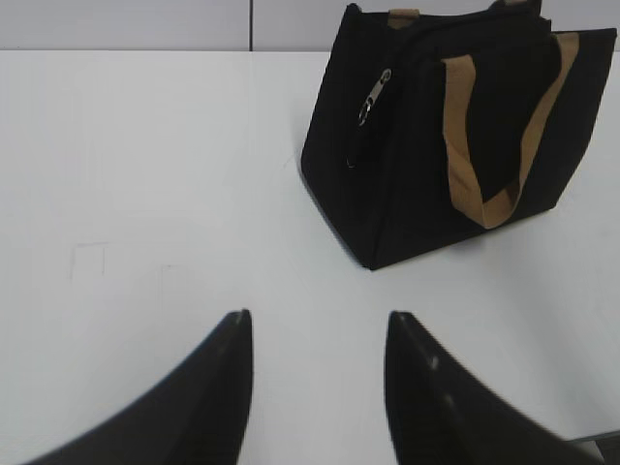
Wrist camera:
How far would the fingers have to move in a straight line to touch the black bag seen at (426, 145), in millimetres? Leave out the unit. 247
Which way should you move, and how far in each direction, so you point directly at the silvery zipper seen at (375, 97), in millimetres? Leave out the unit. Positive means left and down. -42, -34
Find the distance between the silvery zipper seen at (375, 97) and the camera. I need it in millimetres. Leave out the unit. 346
